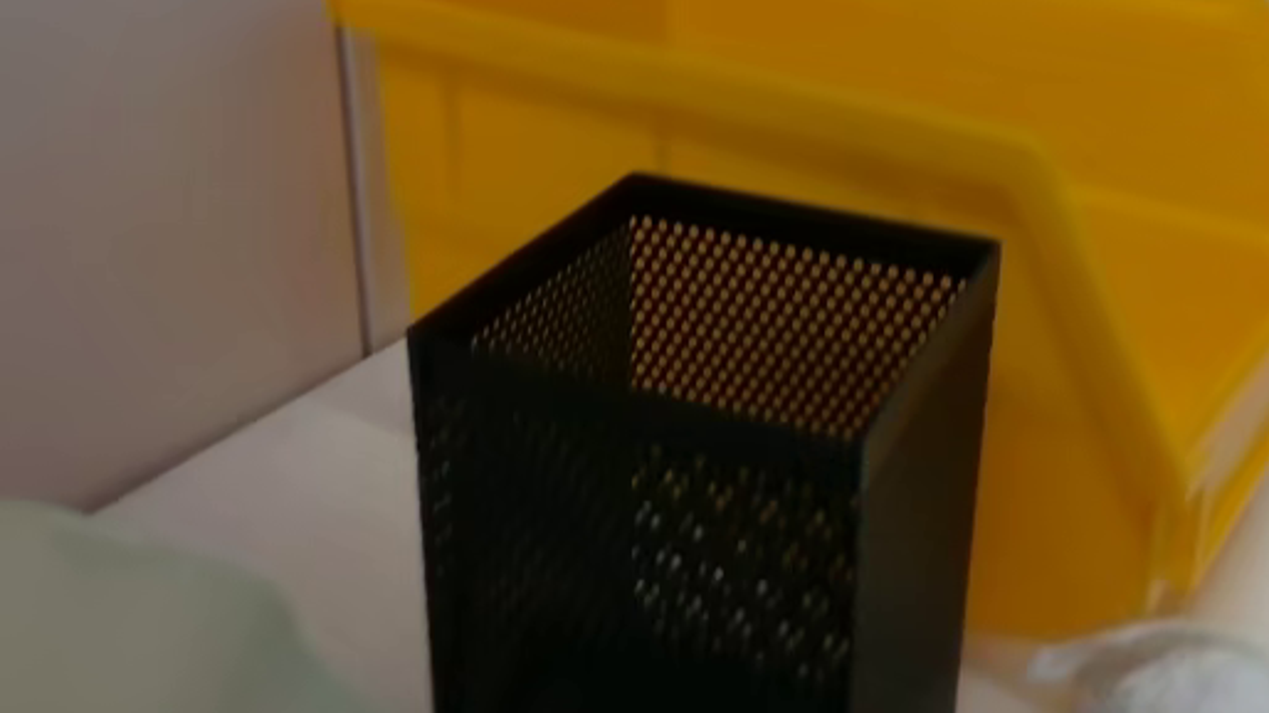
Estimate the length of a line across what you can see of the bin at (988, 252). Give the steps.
True span ~ 9.4 cm
Opposite edges: (420, 495), (973, 495)
Span in the image = 973 - 420 = 553 px
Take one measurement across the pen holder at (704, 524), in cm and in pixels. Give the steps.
True span ~ 9.5 cm
Opposite edges: (420, 495), (976, 495)
Span in the image = 976 - 420 = 556 px
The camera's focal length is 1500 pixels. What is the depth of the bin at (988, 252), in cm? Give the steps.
Depth = focal length * true span / span in the image = 1500 * 9.4 / 553 = 25.5 cm
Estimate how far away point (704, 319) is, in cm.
28.2
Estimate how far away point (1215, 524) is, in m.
0.318
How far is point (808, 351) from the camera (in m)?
0.276
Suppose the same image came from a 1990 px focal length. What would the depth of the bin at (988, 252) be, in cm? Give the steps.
Depth = focal length * true span / span in the image = 1990 * 9.4 / 553 = 33.8 cm
